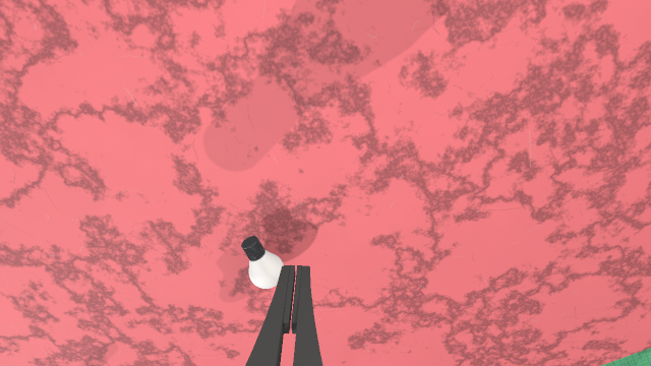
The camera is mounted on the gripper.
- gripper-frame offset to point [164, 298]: left: 11.1 centimeters, down: 11.4 centimeters and forward: 10.2 centimeters
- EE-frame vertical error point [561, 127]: up: 2.0 centimeters
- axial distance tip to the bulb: 8.4 centimeters
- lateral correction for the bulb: left
